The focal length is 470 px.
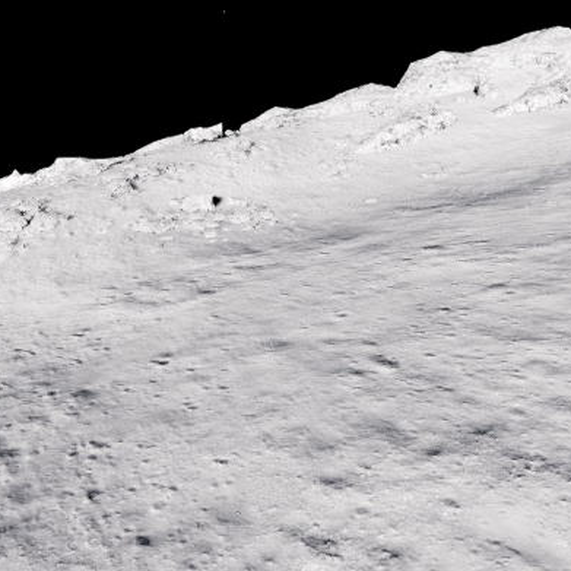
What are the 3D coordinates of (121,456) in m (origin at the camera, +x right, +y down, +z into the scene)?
(-4.16, 4.31, 12.72)

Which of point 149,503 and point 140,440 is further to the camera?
point 140,440

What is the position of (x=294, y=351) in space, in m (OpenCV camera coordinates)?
(0.33, 2.14, 16.03)

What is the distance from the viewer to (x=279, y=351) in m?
16.2

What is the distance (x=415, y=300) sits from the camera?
17619mm

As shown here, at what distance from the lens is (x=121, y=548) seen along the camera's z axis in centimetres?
1007

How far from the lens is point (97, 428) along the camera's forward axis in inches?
557

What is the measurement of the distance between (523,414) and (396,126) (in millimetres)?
40343

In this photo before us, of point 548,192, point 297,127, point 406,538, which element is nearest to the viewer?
point 406,538

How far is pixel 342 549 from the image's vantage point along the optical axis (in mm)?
9113

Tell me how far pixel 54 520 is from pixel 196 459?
3164 mm

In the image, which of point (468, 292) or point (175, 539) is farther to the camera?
point (468, 292)

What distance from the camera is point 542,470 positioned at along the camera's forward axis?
9716mm

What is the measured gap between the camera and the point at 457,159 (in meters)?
41.0

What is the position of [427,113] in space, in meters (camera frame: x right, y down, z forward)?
(15.16, -18.49, 47.62)

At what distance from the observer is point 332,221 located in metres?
32.5

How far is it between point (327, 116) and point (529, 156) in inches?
1144

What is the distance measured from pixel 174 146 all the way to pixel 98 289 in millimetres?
31304

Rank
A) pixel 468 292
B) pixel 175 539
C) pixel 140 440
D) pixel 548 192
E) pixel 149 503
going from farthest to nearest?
pixel 548 192, pixel 468 292, pixel 140 440, pixel 149 503, pixel 175 539

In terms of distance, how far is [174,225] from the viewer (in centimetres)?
3427

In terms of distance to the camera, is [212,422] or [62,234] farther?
[62,234]

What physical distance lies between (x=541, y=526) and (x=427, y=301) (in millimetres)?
9457

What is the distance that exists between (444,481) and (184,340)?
1132cm
